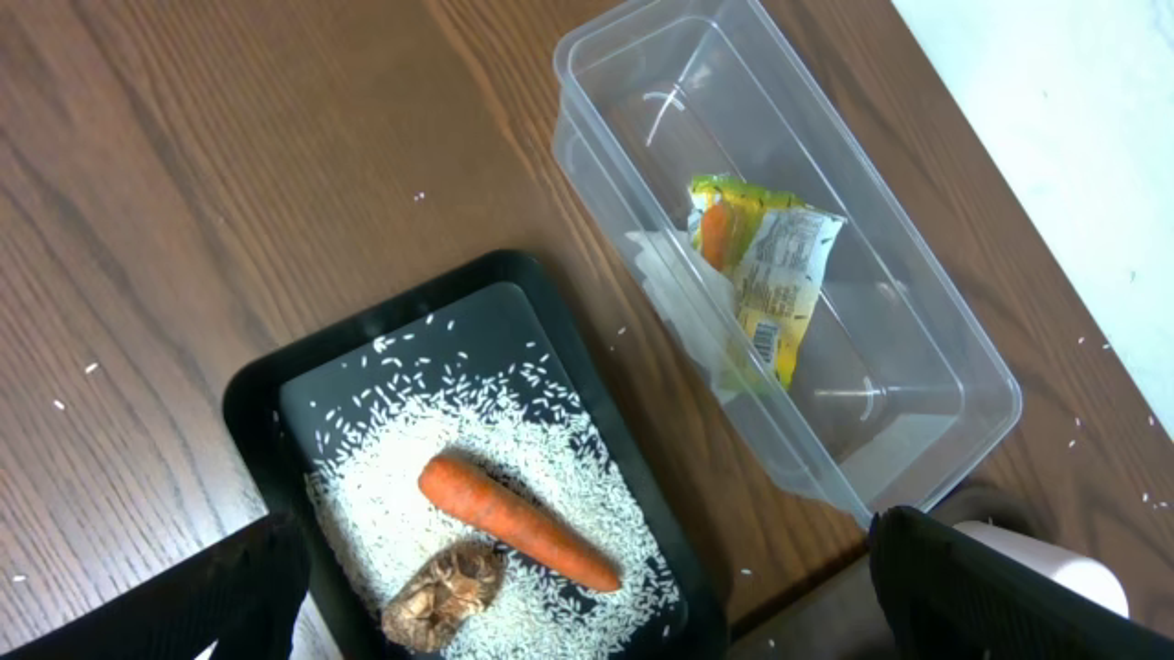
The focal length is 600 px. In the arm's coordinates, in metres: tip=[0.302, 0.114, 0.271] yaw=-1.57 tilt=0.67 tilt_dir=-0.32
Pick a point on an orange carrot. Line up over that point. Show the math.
Orange carrot: at (514, 519)
Spot straight below the gripper: (475, 461)
Offset right in the picture ≈ 0.021 m
Offset up in the picture ≈ -0.031 m
Picture right, in the arm's axes = (cos(yaw), sin(yaw)) = (cos(-1.57), sin(-1.57)) = (0.001, -1.000)
Picture up, in the arm's axes = (-sin(yaw), cos(yaw)) = (1.000, 0.001)
Move = offset right × picture right + offset up × picture up = 0.021 × (0.001, -1.000) + (-0.031) × (1.000, 0.001) = (-0.031, -0.021) m
Target = tip + move = (0.302, 0.114) + (-0.031, -0.021) = (0.271, 0.093) m
Distance to move = √((-0.031)² + (-0.021)²) = 0.037 m
Lined up already (within 0.02 m)? 0.037 ≥ 0.02, so no
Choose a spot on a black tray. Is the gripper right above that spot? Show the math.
Black tray: at (276, 374)
Spot straight below the gripper: (475, 461)
Offset right in the picture ≈ -0.114 m
Offset up in the picture ≈ 0.048 m
Picture right, in the arm's axes = (cos(yaw), sin(yaw)) = (cos(-1.57), sin(-1.57)) = (0.001, -1.000)
Picture up, in the arm's axes = (-sin(yaw), cos(yaw)) = (1.000, 0.001)
Move = offset right × picture right + offset up × picture up = -0.114 × (0.001, -1.000) + 0.048 × (1.000, 0.001) = (0.048, 0.114) m
Target = tip + move = (0.302, 0.114) + (0.048, 0.114) = (0.350, 0.228) m
Distance to move = √(0.048² + 0.114²) = 0.124 m
Lined up (within 0.02 m)? 0.124 ≥ 0.02, so no
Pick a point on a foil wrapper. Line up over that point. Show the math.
Foil wrapper: at (771, 266)
Spot straight below the gripper: (475, 461)
Offset right in the picture ≈ 0.181 m
Offset up in the picture ≈ 0.126 m
Picture right, in the arm's axes = (cos(yaw), sin(yaw)) = (cos(-1.57), sin(-1.57)) = (0.001, -1.000)
Picture up, in the arm's axes = (-sin(yaw), cos(yaw)) = (1.000, 0.001)
Move = offset right × picture right + offset up × picture up = 0.181 × (0.001, -1.000) + 0.126 × (1.000, 0.001) = (0.126, -0.181) m
Target = tip + move = (0.302, 0.114) + (0.126, -0.181) = (0.428, -0.067) m
Distance to move = √(0.126² + (-0.181)²) = 0.221 m
Lined up already (within 0.02 m)? 0.221 ≥ 0.02, so no
